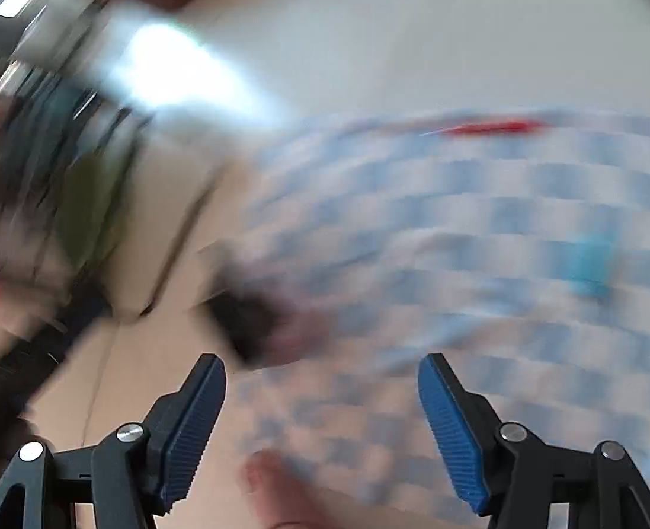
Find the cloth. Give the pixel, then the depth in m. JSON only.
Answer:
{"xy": [477, 203], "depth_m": 0.427}

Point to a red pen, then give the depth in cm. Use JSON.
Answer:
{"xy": [495, 129], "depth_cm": 42.4}

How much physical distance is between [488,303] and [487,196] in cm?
13.3

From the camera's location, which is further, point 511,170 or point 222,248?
point 222,248

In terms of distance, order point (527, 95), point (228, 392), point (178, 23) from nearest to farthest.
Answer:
point (527, 95), point (228, 392), point (178, 23)

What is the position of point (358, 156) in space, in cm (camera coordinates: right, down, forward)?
(4.9, -15.8, 51.4)

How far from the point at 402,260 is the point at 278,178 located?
246mm

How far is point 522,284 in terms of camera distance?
1.282 feet

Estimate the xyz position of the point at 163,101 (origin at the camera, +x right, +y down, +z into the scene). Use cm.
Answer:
(-40.5, -41.1, 78.9)

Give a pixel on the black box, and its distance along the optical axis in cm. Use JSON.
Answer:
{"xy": [240, 316], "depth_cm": 40.6}

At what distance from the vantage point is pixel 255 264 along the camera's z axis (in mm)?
578

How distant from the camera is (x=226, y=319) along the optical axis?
0.40 m

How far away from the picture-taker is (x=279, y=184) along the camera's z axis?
0.57 metres

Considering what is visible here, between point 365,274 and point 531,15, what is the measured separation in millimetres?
495

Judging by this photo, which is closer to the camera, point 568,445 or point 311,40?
point 568,445

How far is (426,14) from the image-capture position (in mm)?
488

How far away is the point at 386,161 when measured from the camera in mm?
493

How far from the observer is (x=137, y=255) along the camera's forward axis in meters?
0.74

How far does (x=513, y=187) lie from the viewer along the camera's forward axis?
1.336ft

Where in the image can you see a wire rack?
(51,156)

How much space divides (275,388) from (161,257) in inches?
14.52
